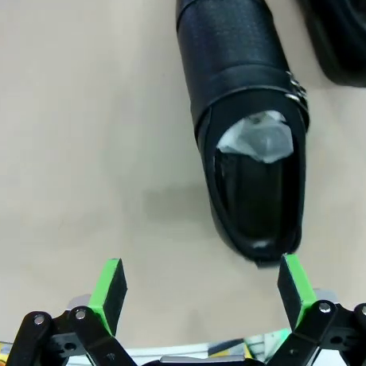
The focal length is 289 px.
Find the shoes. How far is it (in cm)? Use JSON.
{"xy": [234, 56], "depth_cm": 17.7}
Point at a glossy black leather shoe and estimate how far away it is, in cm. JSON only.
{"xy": [250, 143], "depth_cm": 17.7}
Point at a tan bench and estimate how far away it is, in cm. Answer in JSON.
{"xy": [64, 143], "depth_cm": 25.7}
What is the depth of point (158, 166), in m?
0.265
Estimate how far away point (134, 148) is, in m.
0.261
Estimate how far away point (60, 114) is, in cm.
25.1
